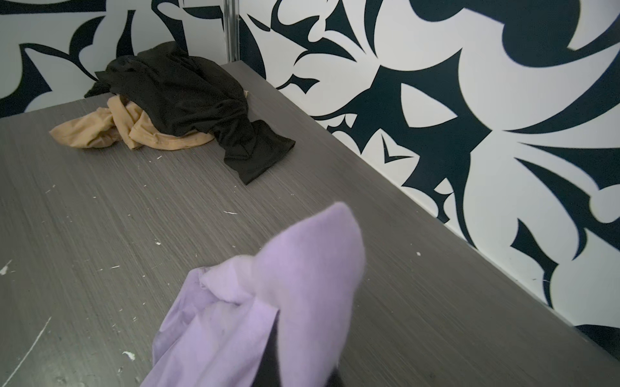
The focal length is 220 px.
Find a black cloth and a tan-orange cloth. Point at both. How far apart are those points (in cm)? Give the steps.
Black cloth: at (186, 92), depth ~ 43.3 cm
Tan-orange cloth: at (117, 123), depth ~ 40.3 cm
Offset across the image ~ 13.0 cm
Depth offset = 43.3 - 40.3 = 3.0 cm
Distance = sqrt(offset across the image**2 + depth offset**2) = sqrt(13.0**2 + 3.0**2) = 13.3 cm
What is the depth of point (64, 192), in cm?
36.0
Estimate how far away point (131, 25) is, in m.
0.529
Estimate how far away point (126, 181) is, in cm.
39.0
